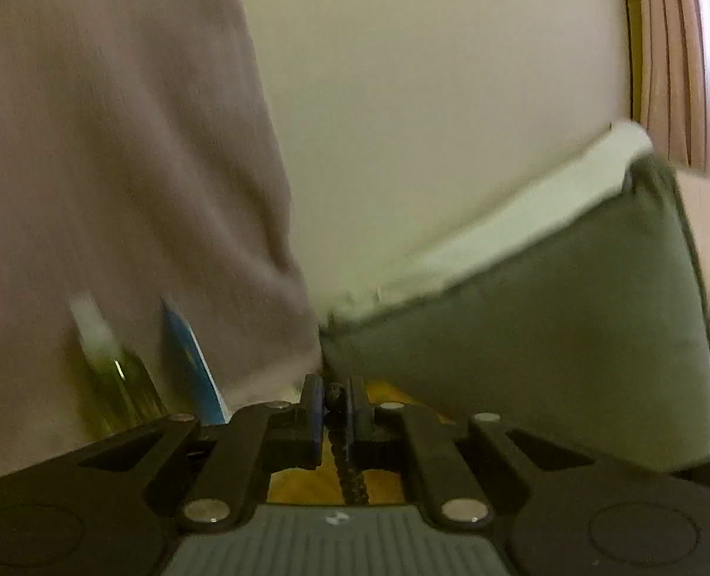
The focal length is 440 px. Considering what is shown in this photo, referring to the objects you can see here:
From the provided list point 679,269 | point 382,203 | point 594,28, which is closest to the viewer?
point 679,269

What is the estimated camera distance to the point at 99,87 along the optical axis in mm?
229

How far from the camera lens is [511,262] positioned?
36.2cm

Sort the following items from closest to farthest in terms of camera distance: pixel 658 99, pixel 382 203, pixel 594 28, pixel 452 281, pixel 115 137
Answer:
pixel 115 137
pixel 452 281
pixel 382 203
pixel 594 28
pixel 658 99

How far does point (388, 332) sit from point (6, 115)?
0.362m

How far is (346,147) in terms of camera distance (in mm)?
479

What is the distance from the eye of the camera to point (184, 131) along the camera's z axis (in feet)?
0.947

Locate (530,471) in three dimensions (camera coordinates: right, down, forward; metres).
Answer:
(0.031, 0.033, 0.069)

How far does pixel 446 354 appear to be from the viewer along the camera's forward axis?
36.6cm

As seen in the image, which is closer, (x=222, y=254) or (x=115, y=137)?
(x=115, y=137)

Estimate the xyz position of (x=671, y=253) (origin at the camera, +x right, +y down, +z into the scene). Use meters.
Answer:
(0.250, -0.026, 0.280)

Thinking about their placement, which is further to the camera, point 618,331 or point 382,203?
point 382,203

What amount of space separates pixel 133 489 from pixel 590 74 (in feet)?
4.598

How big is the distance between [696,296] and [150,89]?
0.447 metres

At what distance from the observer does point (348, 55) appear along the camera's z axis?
1.450ft

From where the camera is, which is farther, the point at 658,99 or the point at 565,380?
the point at 658,99

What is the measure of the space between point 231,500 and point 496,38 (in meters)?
0.789

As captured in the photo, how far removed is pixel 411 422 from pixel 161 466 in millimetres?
54

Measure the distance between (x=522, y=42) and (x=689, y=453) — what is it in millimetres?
753

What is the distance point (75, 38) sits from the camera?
0.676ft

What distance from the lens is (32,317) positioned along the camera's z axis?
0.780ft

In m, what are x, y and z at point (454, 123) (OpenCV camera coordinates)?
(0.151, -0.245, 0.615)

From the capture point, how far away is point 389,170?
21.34 inches
